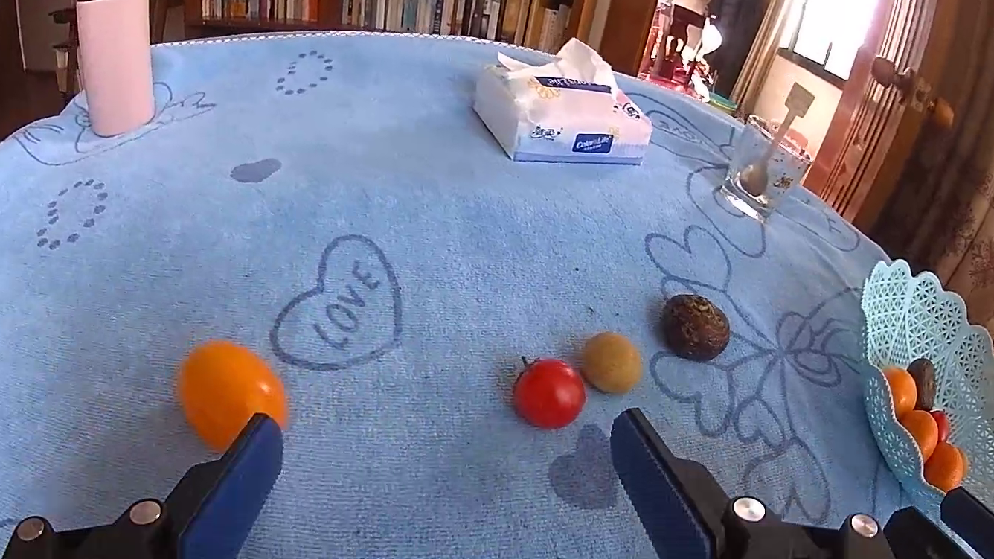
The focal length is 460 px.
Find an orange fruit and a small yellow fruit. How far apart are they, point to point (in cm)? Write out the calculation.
Orange fruit: at (225, 385), depth ≈ 13.5 cm
Small yellow fruit: at (609, 355), depth ≈ 18.2 cm
Difference in the image plane ≈ 14.0 cm
Depth difference = 18.2 − 13.5 = 4.7 cm
Distance = √(difference in the image plane² + depth difference²) = √(14.0² + 4.7²) = 14.8 cm
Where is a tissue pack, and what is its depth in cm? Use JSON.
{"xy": [564, 109], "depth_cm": 30.6}
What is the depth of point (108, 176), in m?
0.237
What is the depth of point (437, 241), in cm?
24.2
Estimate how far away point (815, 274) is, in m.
0.285
